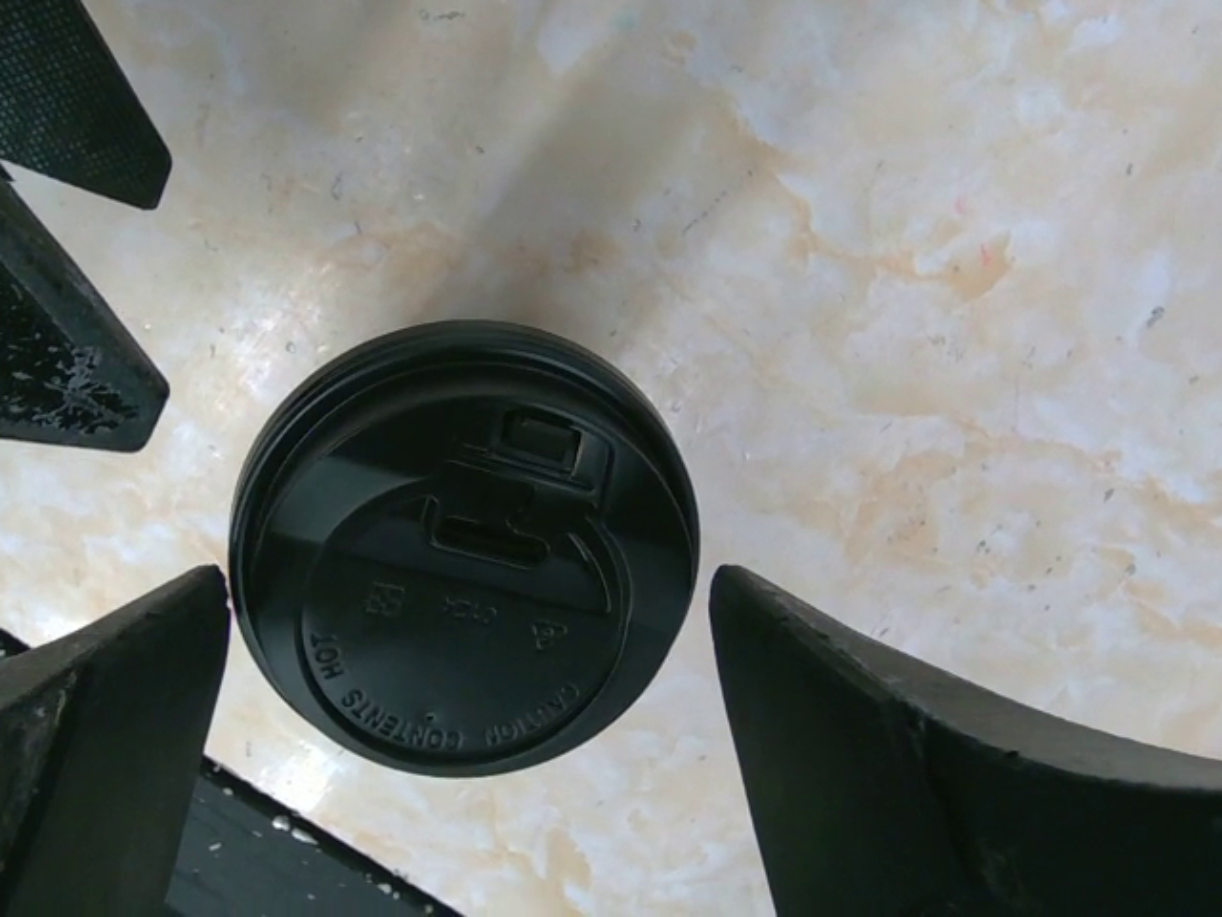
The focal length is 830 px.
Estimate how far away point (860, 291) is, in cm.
23.8
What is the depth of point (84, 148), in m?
0.15
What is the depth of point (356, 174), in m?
0.23
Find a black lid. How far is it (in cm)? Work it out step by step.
Position in the image: (464, 516)
Edge pixels: (231, 548), (695, 548)
Apparent span = 695 - 231 = 464 px
Actual span ~ 8.0 cm
Distance = focal length * actual span / apparent span = 830 * 8.0 / 464 = 14.3 cm
